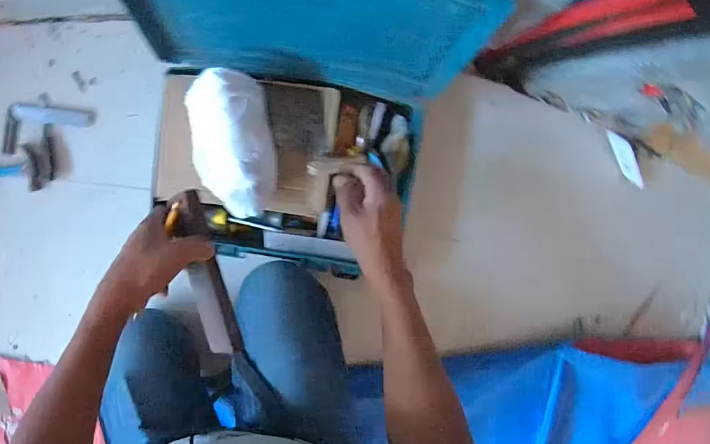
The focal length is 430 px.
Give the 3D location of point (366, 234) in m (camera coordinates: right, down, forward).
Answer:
(0.013, 0.015, 0.502)

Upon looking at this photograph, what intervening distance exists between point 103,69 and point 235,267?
1.464 feet

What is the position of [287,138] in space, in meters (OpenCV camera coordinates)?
(-0.098, -0.126, 0.634)

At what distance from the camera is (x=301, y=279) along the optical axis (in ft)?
2.271

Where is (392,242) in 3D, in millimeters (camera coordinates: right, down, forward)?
(45, 24, 511)

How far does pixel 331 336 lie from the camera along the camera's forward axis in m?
0.653

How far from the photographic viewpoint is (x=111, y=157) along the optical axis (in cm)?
69.0

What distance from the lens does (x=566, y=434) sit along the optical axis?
883 mm

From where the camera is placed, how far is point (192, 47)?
0.552 metres

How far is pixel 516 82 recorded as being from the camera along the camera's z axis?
2.494 feet

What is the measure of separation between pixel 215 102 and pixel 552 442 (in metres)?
0.997

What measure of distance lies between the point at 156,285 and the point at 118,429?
0.287 meters

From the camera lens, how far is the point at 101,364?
343mm

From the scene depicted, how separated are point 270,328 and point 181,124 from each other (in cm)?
33.7

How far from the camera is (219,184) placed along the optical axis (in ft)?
1.979

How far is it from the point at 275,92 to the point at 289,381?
1.380ft

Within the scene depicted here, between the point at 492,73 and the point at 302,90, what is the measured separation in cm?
37.4

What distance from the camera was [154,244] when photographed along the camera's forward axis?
406 millimetres
